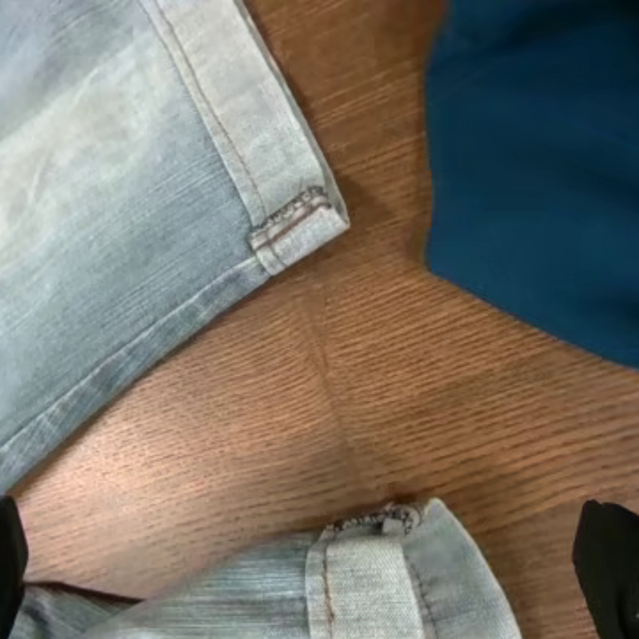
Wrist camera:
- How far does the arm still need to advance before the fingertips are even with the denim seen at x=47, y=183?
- 18.6 centimetres
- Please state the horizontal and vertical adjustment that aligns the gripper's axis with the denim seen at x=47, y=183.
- left: 12.0 centimetres; up: 1.9 centimetres
